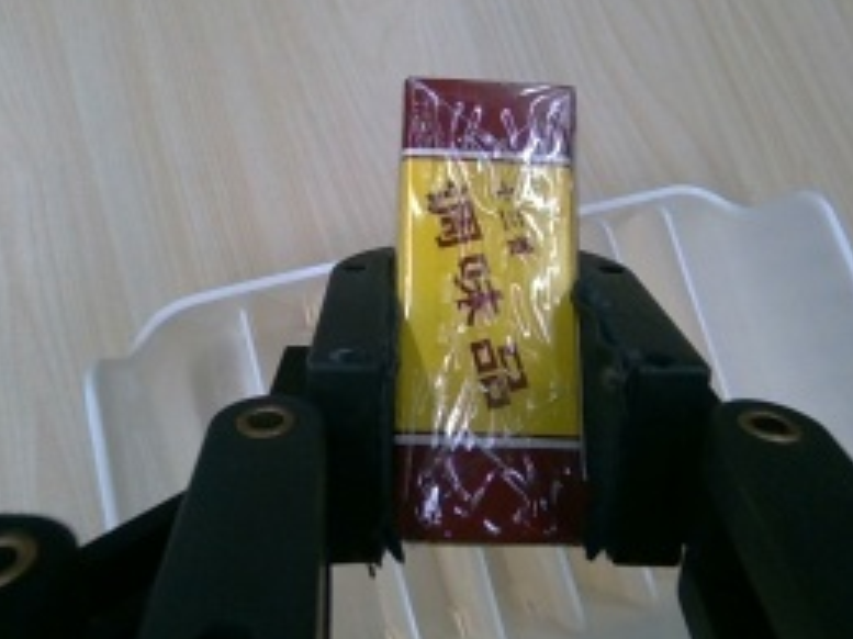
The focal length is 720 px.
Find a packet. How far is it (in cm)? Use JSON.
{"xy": [489, 466], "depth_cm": 8.8}
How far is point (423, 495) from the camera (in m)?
0.087
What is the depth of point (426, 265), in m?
0.098
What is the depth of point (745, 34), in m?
0.361
